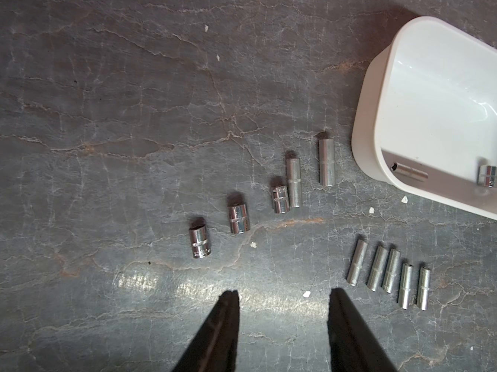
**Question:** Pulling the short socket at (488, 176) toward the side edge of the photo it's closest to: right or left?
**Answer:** right

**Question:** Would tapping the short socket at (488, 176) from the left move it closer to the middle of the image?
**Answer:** no

